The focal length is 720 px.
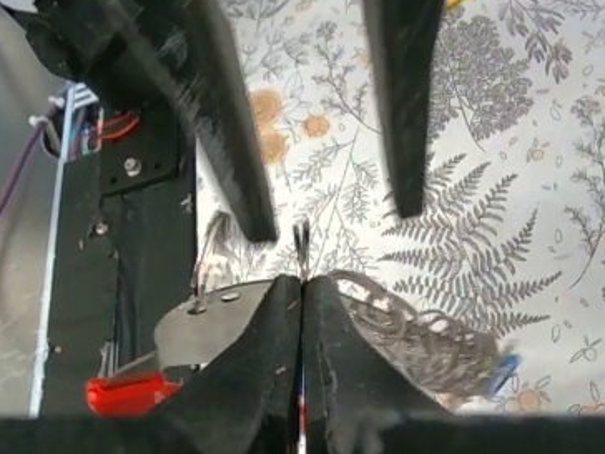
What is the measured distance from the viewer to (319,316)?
11.6cm

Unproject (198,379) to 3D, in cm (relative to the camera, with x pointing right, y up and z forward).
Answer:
(-1.3, -1.9, 9.1)

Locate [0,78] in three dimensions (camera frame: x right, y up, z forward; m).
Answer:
(-0.300, 0.147, 0.709)

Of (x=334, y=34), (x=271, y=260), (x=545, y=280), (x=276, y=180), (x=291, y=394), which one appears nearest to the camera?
(x=291, y=394)

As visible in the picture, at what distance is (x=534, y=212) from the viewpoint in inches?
17.19

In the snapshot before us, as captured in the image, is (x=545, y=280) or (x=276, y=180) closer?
(x=545, y=280)

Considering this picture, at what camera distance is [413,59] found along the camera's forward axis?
13.5 cm

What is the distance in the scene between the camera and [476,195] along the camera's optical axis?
1.497 feet

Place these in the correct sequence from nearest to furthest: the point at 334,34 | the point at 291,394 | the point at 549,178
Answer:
1. the point at 291,394
2. the point at 549,178
3. the point at 334,34

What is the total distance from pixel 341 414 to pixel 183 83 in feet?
0.260

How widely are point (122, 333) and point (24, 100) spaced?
29.3cm

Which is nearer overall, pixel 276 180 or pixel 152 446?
pixel 152 446

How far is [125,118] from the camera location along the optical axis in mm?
593

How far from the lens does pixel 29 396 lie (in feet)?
1.676

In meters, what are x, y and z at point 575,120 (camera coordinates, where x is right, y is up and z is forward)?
(0.174, 0.068, 0.454)

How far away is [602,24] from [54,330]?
0.443 m

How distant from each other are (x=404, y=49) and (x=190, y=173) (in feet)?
1.417

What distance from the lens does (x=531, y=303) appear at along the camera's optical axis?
1.352 ft

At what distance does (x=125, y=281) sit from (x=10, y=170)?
0.193 meters

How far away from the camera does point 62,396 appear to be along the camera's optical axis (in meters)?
0.499

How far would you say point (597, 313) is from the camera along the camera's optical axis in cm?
39.6

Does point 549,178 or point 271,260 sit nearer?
point 549,178

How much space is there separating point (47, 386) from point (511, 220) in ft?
1.097
